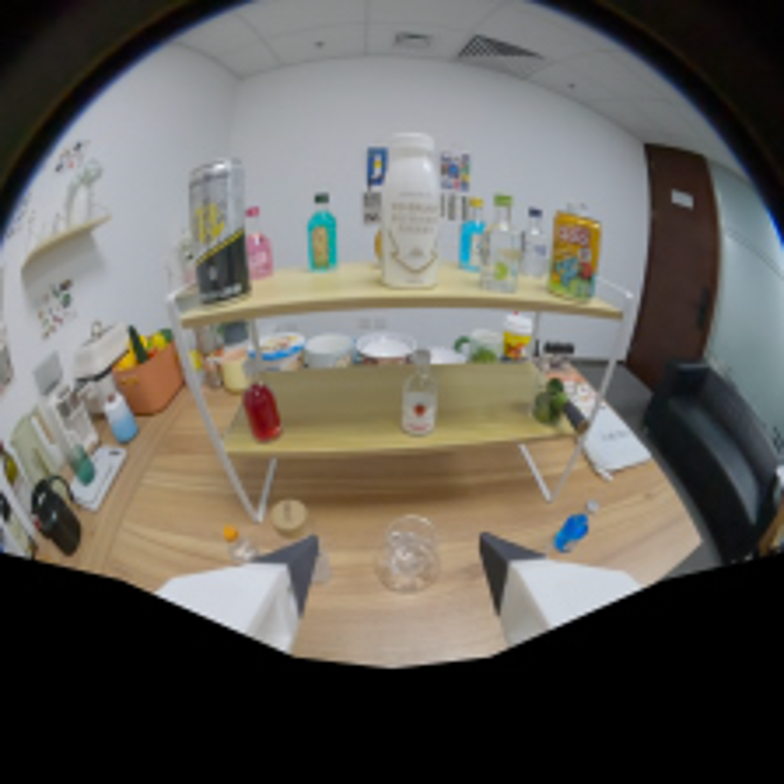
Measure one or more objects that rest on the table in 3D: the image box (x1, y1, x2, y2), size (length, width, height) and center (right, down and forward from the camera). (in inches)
clear glass cup: [374, 514, 441, 592]; [3.2, 3.0, 3.0]; [0.8, 8.1, 13.5] in

